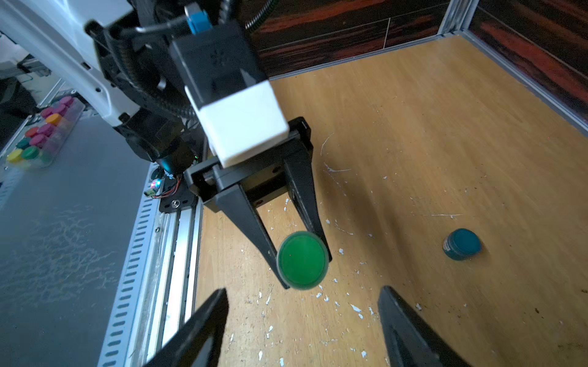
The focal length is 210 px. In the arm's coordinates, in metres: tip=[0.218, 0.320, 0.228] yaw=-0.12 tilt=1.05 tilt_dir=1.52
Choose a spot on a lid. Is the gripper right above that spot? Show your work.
Lid: at (303, 255)
Spot straight below the gripper: (317, 318)
Gap right in the picture ≈ 0.000 m
Gap up in the picture ≈ 0.024 m
Picture right, in the arm's axes = (cos(yaw), sin(yaw)) = (cos(-0.12), sin(-0.12)) = (0.993, -0.120)
Picture up, in the arm's axes = (-sin(yaw), cos(yaw)) = (0.120, 0.993)
Move = gap right × picture right + gap up × picture up = 0.000 × (0.993, -0.120) + 0.024 × (0.120, 0.993) = (0.003, 0.024) m
New position = tip + move = (0.218, 0.320) + (0.003, 0.024) = (0.221, 0.344) m
Length of the move = √(0.003² + 0.024²) = 0.024 m
Lined up (within 0.02 m)? 0.024 ≥ 0.02, so no
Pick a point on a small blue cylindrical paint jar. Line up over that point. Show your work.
Small blue cylindrical paint jar: at (462, 245)
Spot straight below the gripper: (317, 318)
Gap right in the picture ≈ 0.194 m
Gap up in the picture ≈ 0.076 m
Picture right, in the arm's axes = (cos(yaw), sin(yaw)) = (cos(-0.12), sin(-0.12)) = (0.993, -0.120)
Picture up, in the arm's axes = (-sin(yaw), cos(yaw)) = (0.120, 0.993)
Move = gap right × picture right + gap up × picture up = 0.194 × (0.993, -0.120) + 0.076 × (0.120, 0.993) = (0.202, 0.052) m
New position = tip + move = (0.218, 0.320) + (0.202, 0.052) = (0.420, 0.372) m
Length of the move = √(0.202² + 0.052²) = 0.209 m
Lined up before the move (within 0.02 m)? 0.209 ≥ 0.02, so no
